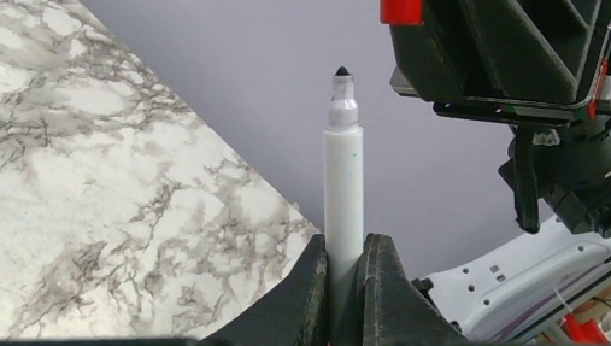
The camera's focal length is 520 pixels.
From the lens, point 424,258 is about 78.6 centimeters away.
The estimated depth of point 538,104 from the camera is 14.9 centimeters.
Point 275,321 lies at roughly 8.5 centimeters from the camera.
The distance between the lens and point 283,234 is 67.2 centimeters.
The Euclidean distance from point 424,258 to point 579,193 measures 53.1 centimeters.
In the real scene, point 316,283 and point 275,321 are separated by 2.0 centimeters, point to point.
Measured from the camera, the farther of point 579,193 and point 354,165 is point 579,193.
